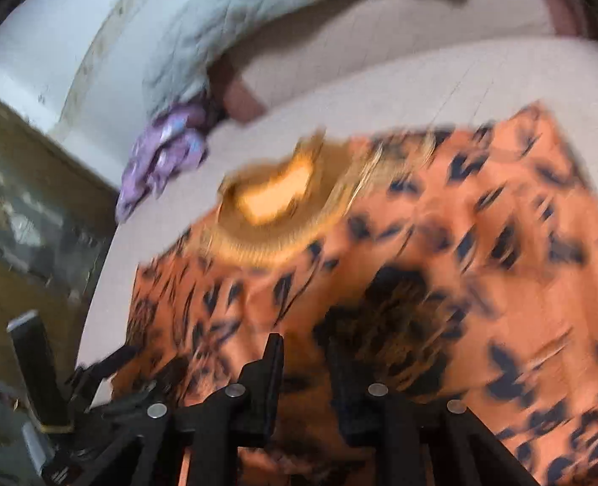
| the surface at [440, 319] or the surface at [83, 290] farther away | The surface at [83, 290]. |
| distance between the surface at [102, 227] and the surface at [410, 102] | 125cm. |
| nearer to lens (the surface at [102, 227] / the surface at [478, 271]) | The surface at [478, 271]. |
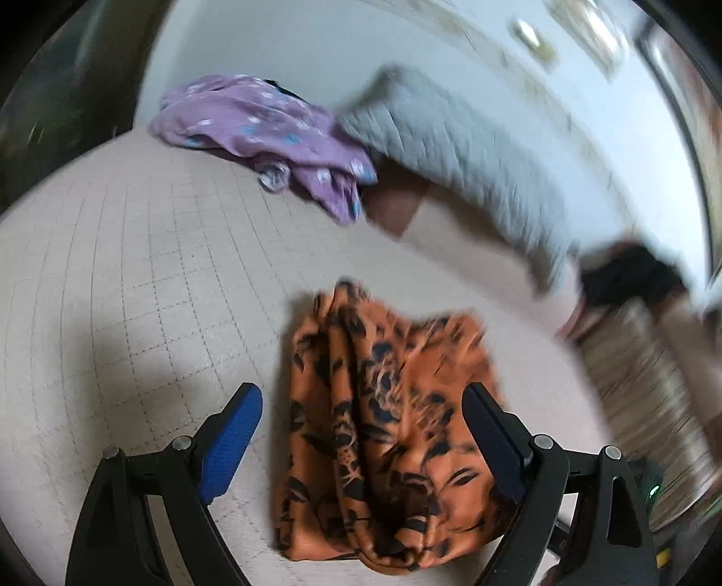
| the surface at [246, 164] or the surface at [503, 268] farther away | The surface at [503, 268]. |
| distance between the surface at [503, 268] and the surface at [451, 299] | 27cm. |
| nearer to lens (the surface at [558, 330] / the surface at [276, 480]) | The surface at [276, 480]. |
